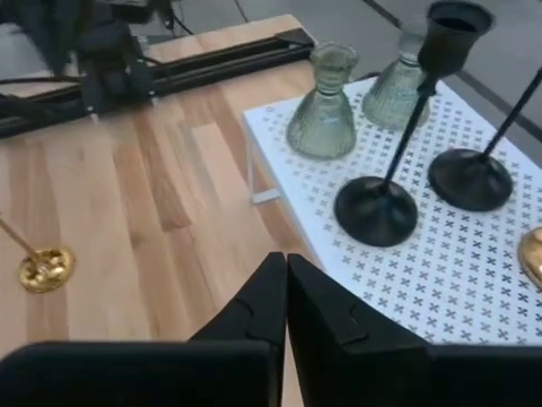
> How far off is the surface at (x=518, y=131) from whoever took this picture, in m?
Looking through the camera, the surface at (x=518, y=131) is about 1.859 m away.
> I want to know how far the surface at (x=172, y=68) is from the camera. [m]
From the viewpoint of this photo, the surface at (x=172, y=68) is 0.680 m away.
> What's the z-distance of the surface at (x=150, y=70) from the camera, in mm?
The range from the camera to the surface at (x=150, y=70) is 664 mm.
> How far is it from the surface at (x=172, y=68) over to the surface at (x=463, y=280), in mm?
A straight line from the surface at (x=172, y=68) to the surface at (x=463, y=280) would be 603 mm long.
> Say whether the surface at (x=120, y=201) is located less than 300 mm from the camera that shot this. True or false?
False
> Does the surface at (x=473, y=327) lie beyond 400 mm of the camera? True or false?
False
